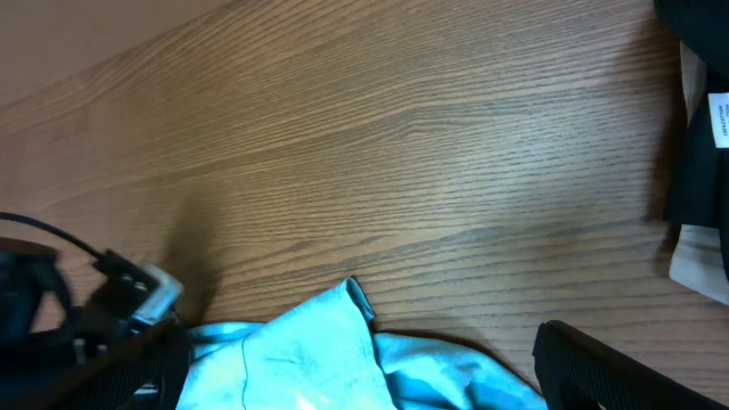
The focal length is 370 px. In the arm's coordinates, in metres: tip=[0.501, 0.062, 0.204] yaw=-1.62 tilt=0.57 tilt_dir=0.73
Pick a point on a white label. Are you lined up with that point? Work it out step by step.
White label: at (714, 112)
Where the gripper would land: (473, 241)
Offset right in the picture ≈ 0.114 m
Offset up in the picture ≈ 0.074 m
Picture right, in the arm's axes = (cos(yaw), sin(yaw)) = (cos(-1.62), sin(-1.62)) = (-0.049, -0.999)
Picture up, in the arm's axes = (-sin(yaw), cos(yaw)) = (0.999, -0.049)
Move = offset right * picture right + offset up * picture up = 0.114 * (-0.049, -0.999) + 0.074 * (0.999, -0.049) = (0.068, -0.118) m
New position = tip + move = (0.501, 0.062) + (0.068, -0.118) = (0.569, -0.056) m
Length of the move = sqrt(0.068^2 + (-0.118)^2) = 0.136 m
Lined up (within 0.02 m)? 0.136 >= 0.02, so no
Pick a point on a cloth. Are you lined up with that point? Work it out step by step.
Cloth: at (302, 362)
Where the gripper would land: (473, 241)
Offset right in the picture ≈ -0.144 m
Offset up in the picture ≈ -0.116 m
Picture right, in the arm's axes = (cos(yaw), sin(yaw)) = (cos(-1.62), sin(-1.62)) = (-0.049, -0.999)
Picture up, in the arm's axes = (-sin(yaw), cos(yaw)) = (0.999, -0.049)
Move = offset right * picture right + offset up * picture up = -0.144 * (-0.049, -0.999) + (-0.116) * (0.999, -0.049) = (-0.109, 0.150) m
New position = tip + move = (0.501, 0.062) + (-0.109, 0.150) = (0.392, 0.212) m
Length of the move = sqrt((-0.109)^2 + 0.150^2) = 0.185 m
Lined up (within 0.02 m)? 0.185 >= 0.02, so no
